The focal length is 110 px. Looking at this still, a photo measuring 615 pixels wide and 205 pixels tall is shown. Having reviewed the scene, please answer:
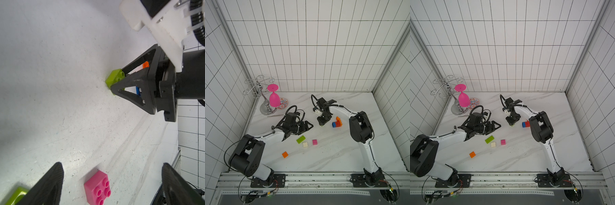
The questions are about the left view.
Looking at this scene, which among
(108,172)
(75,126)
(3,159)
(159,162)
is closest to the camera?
(3,159)

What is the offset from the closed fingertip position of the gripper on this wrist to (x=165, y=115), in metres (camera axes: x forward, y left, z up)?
(0.044, -0.070, 0.036)

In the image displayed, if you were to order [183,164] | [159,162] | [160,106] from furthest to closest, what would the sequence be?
[183,164]
[159,162]
[160,106]

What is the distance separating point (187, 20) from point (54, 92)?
15.1 cm

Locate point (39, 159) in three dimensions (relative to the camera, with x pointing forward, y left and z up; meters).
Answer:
(0.132, 0.067, -0.058)

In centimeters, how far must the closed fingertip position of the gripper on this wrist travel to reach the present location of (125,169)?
17.7

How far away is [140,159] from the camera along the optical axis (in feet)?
0.962

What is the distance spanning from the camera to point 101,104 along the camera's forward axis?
0.195 meters

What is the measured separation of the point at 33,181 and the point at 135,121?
21.6 centimetres

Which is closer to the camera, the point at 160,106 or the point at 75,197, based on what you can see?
the point at 160,106

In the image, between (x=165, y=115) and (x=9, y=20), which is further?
(x=165, y=115)

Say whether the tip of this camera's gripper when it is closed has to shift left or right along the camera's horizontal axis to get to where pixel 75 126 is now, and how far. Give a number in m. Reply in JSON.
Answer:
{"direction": "left", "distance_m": 0.045}

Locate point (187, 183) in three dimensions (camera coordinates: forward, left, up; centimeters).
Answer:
(6.7, -5.4, -4.8)

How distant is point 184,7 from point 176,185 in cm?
13.0

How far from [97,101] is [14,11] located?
0.426 ft

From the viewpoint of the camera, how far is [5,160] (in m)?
0.113

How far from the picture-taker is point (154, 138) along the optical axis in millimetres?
355

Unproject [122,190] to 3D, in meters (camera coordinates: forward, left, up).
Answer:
(0.238, -0.044, -0.172)

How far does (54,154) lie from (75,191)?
63 mm

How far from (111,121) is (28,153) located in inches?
5.03

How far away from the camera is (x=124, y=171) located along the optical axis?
0.798 ft

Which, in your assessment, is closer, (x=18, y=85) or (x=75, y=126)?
(x=18, y=85)

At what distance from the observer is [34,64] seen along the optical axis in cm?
12.7

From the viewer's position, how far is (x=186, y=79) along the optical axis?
0.124m

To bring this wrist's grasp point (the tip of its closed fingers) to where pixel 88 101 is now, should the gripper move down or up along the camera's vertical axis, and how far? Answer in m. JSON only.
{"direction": "up", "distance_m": 0.052}

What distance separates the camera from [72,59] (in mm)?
156

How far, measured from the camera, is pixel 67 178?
0.154 m
